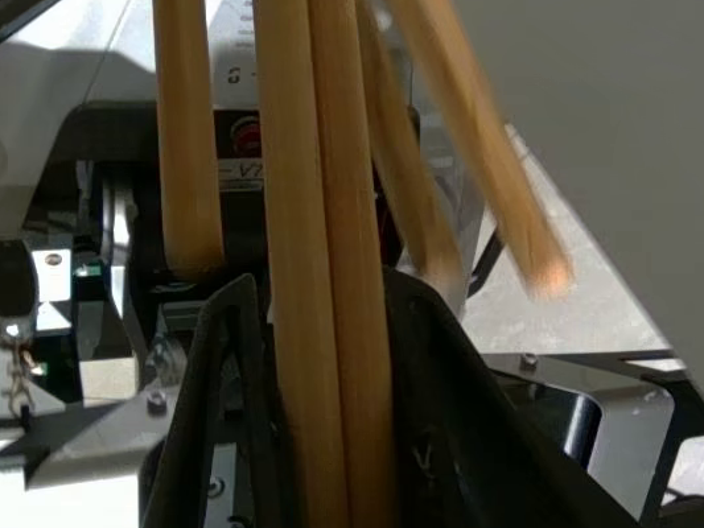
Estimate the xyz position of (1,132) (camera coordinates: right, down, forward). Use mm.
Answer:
(-222, -83, 533)

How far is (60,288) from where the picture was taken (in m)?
0.693

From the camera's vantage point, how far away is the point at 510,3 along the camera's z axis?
0.776ft

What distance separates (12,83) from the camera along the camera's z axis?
0.516 meters

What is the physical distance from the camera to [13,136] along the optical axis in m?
0.536

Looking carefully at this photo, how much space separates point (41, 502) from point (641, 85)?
29.5 cm

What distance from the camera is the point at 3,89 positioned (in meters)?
0.517

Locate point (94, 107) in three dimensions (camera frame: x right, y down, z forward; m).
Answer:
(-0.164, -0.098, 0.542)

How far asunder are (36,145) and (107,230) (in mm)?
119

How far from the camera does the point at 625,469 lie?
0.508 metres

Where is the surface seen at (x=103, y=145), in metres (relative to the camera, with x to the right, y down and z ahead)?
(-0.164, -0.077, 0.562)

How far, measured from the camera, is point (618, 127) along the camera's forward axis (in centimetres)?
19.9

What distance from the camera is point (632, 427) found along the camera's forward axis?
495 millimetres

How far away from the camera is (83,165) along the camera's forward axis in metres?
0.607

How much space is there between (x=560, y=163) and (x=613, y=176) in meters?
0.016
